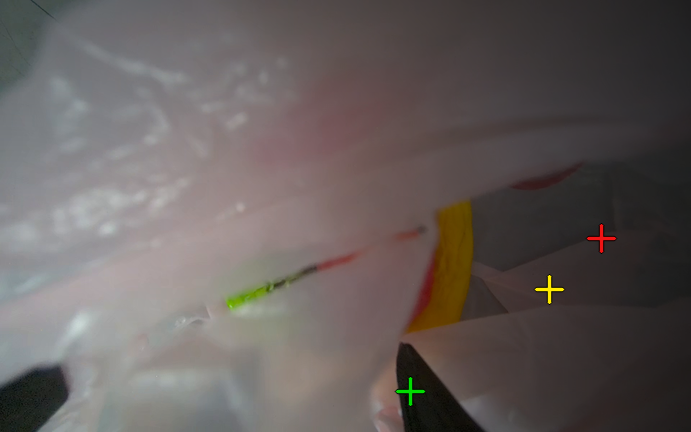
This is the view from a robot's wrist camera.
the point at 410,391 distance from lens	0.078 m
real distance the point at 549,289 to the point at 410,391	0.158 m
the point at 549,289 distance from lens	0.170 m
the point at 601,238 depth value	0.170 m
